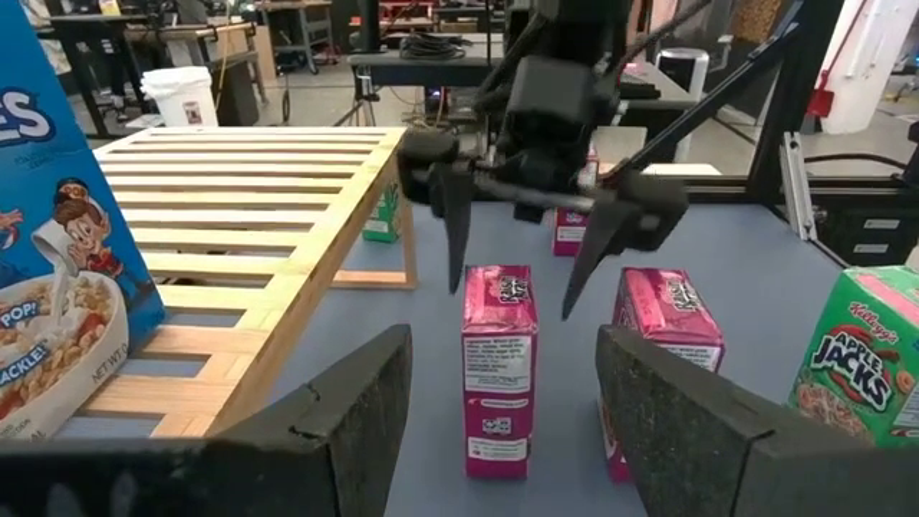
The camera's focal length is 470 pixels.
**Which vertical rule-of-thirds line is the green cereal box at column 853, row 392 nearer to: left or right?**
right

**Which side of the image centre is crowded by the green cereal box at column 853, row 392, left or right?**
right

